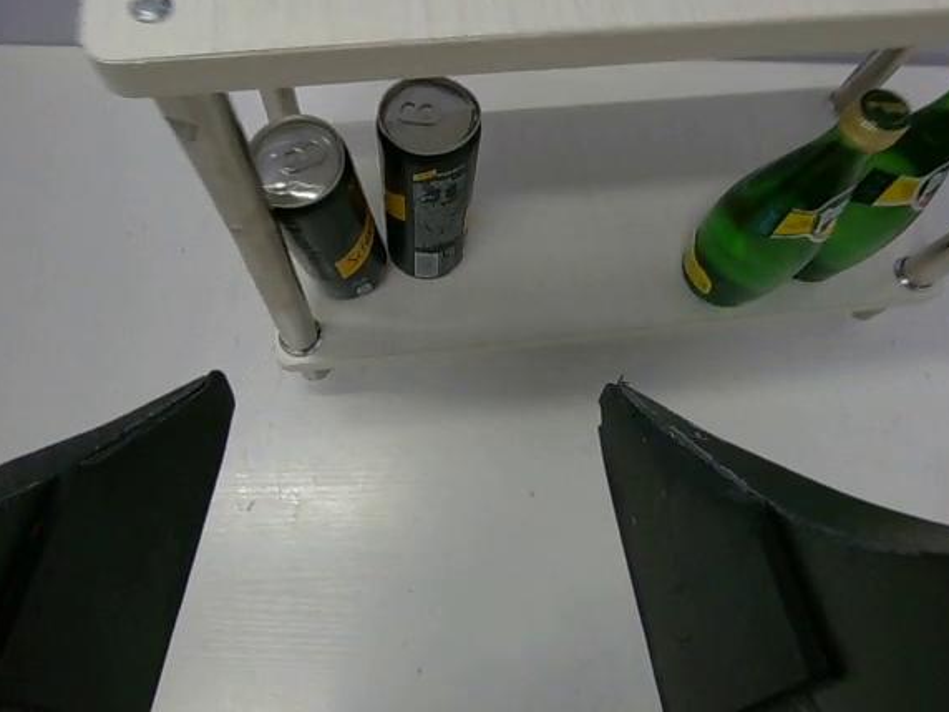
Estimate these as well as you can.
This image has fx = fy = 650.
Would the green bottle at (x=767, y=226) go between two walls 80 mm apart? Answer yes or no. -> Yes
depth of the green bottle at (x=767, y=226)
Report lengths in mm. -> 378 mm
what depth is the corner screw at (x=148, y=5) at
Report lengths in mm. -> 191 mm
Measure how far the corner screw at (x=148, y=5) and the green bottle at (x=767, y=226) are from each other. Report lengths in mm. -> 338 mm
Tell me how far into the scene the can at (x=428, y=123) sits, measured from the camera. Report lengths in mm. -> 343 mm
